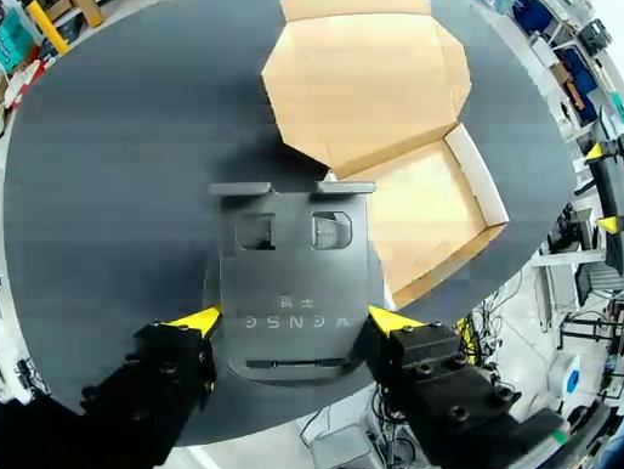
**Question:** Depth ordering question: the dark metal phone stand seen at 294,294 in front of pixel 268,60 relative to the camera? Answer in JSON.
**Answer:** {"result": true}

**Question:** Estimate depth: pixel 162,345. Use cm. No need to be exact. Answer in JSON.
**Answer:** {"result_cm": 6}

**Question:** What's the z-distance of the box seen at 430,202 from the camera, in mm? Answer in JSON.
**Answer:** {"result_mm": 279}

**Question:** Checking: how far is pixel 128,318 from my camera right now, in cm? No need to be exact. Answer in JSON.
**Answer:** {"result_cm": 22}

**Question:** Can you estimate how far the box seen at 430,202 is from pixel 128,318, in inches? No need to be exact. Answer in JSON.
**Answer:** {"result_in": 15}

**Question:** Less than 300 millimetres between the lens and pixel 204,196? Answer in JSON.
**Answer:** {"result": true}

